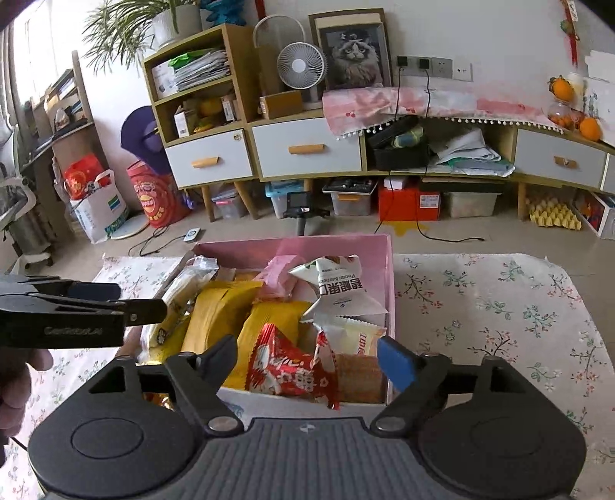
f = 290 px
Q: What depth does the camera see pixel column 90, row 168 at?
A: 117.6 cm
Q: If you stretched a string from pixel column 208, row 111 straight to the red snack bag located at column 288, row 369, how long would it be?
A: 117.9 cm
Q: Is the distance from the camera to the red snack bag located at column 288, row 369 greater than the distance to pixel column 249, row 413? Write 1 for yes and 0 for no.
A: 0
